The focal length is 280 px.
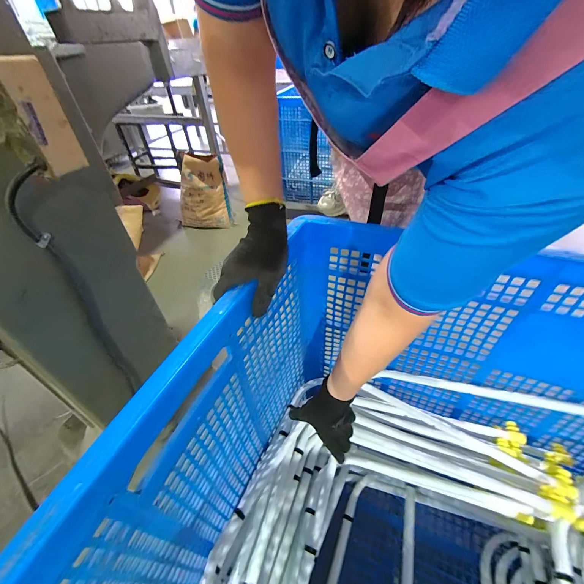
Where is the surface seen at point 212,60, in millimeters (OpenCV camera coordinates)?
(-81, -238, 289)

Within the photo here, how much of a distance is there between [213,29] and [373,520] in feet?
2.739

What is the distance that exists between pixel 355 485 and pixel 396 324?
469 millimetres

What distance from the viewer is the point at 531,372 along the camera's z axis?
0.488 meters

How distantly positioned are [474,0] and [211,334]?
292 mm

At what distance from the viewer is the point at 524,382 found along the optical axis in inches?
20.03

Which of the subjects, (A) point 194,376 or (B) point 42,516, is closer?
(B) point 42,516

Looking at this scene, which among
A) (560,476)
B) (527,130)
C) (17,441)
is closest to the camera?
(527,130)

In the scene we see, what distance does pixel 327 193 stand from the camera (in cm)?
128.0

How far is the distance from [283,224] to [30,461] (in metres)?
0.999

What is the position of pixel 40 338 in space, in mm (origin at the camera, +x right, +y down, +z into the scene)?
(-367, 67, 411)

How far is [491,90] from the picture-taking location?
14.1cm

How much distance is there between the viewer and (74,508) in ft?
0.612

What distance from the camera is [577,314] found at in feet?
1.290

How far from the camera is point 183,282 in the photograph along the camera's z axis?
1.881m

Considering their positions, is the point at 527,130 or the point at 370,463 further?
the point at 370,463

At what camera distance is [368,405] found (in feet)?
1.991

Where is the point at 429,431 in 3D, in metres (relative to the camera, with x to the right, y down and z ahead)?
(0.270, 0.274, 0.552)

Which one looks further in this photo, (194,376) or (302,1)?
(194,376)

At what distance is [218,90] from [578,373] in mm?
662

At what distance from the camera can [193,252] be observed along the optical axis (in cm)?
198.7

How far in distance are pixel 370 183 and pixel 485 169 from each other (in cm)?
48.1

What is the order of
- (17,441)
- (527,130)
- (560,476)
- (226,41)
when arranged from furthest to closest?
(17,441) > (560,476) > (226,41) > (527,130)
